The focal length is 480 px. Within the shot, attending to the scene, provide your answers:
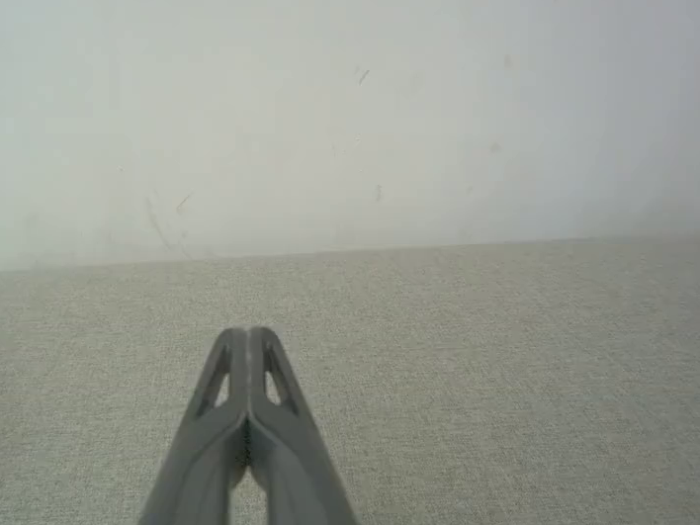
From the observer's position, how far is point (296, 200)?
0.582 meters

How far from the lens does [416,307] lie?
1.204 ft

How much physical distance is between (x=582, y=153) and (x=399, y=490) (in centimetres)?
50.9

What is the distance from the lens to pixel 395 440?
0.256 metres

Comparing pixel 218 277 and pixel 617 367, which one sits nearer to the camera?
pixel 617 367

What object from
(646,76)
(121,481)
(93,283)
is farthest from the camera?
(646,76)

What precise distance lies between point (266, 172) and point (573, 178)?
364 mm

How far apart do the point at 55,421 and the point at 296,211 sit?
0.386 meters

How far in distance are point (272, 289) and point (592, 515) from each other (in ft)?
0.827

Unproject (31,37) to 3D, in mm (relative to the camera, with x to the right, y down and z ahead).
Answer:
(-305, -220, 439)

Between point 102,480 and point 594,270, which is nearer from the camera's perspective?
point 102,480

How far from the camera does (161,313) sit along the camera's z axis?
1.144ft

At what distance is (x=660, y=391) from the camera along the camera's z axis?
0.302 metres

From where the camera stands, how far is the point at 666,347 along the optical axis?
338 mm

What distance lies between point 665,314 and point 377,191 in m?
0.316

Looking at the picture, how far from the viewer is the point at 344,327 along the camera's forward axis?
13.34 inches

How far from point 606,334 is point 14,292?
45.7cm

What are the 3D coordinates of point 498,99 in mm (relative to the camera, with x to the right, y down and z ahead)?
(154, -171, 563)

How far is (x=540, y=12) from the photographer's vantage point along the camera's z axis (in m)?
0.524

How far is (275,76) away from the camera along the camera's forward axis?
0.506 m

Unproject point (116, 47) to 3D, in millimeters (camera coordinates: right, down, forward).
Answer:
(-227, -211, 460)

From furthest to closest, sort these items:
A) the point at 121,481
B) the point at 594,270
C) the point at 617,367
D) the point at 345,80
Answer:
the point at 345,80 > the point at 594,270 > the point at 617,367 > the point at 121,481

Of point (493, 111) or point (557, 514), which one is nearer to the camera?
point (557, 514)
